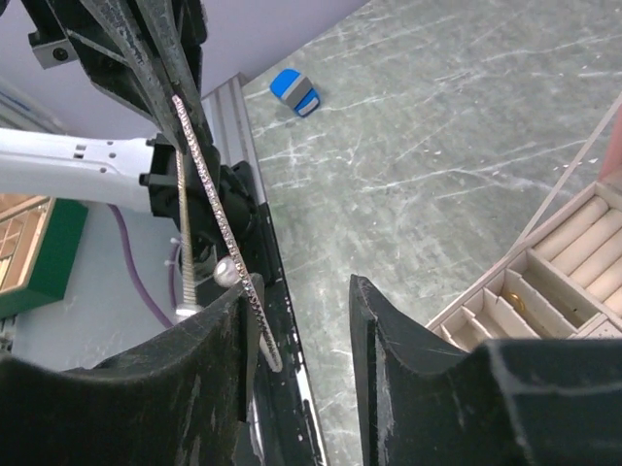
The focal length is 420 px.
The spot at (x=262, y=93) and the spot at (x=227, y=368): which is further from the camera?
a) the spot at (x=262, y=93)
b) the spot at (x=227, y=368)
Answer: a) the spot at (x=262, y=93)
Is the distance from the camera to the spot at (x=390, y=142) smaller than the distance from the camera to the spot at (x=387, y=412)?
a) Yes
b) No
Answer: b) No
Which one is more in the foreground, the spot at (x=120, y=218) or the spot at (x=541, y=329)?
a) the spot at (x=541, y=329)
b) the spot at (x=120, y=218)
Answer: a) the spot at (x=541, y=329)
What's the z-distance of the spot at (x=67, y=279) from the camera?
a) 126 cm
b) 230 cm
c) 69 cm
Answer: c) 69 cm
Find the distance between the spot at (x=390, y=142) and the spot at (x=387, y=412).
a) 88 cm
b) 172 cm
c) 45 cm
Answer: c) 45 cm
